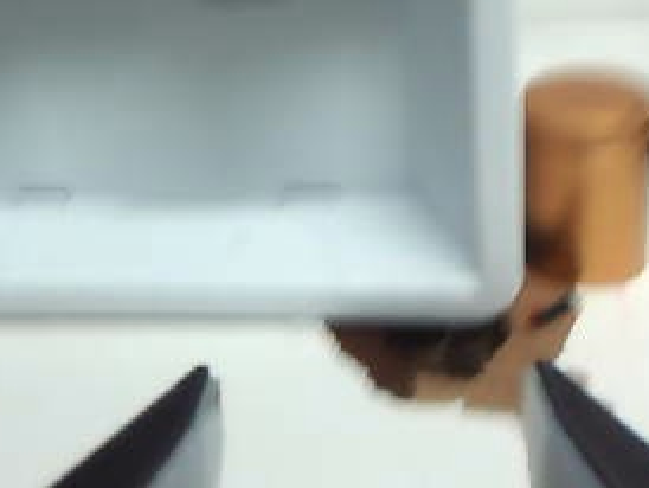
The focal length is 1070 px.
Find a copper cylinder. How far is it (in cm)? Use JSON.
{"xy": [590, 122], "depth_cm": 34.4}
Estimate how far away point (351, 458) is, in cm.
30.8
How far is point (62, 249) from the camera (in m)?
0.375
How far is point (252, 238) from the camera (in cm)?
37.4
